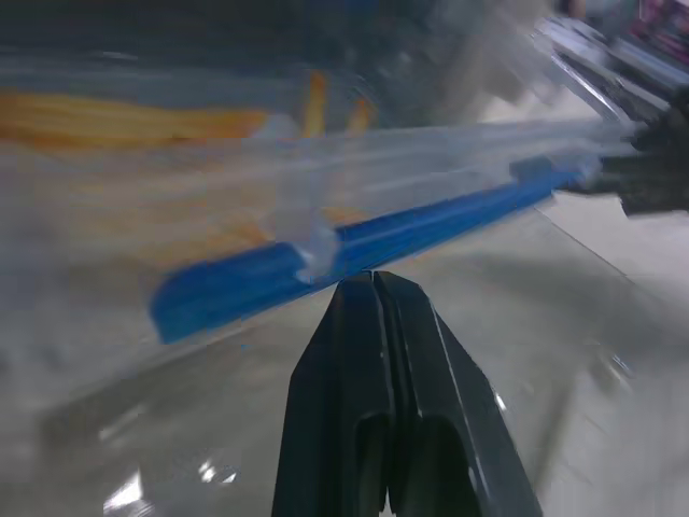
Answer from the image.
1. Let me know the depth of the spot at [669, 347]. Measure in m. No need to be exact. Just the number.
0.22
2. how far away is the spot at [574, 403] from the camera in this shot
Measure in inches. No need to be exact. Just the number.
7
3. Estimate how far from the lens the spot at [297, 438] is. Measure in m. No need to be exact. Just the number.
0.06
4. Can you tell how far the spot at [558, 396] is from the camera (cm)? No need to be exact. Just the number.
17
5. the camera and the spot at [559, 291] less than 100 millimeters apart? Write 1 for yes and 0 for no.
0
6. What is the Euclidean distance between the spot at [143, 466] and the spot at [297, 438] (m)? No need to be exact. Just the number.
0.08
